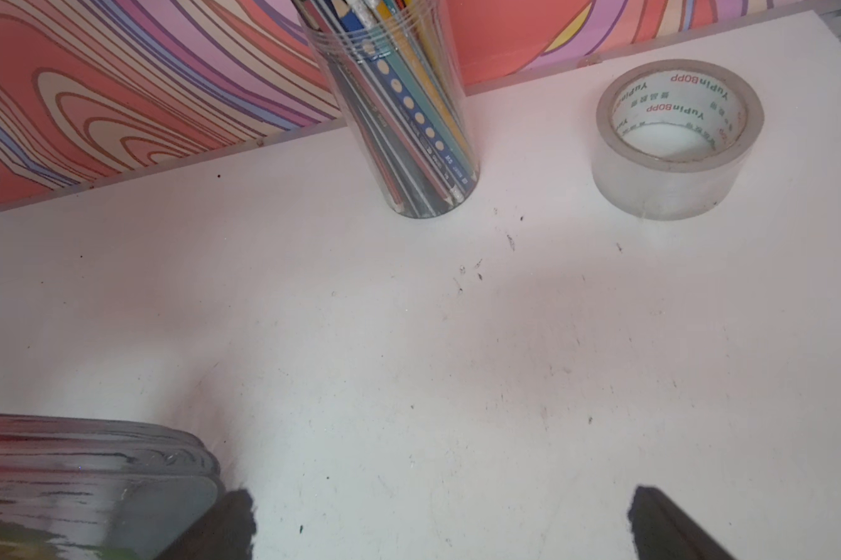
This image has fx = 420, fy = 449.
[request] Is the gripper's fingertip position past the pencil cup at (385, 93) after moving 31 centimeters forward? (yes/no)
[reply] yes
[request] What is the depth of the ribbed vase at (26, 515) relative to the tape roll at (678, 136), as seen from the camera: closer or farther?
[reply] closer
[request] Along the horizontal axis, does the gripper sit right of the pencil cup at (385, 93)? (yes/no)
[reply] yes
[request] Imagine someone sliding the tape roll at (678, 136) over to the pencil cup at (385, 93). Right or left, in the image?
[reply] left
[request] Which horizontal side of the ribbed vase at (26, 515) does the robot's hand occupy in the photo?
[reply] right
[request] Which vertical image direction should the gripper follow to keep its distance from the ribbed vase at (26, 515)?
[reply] up
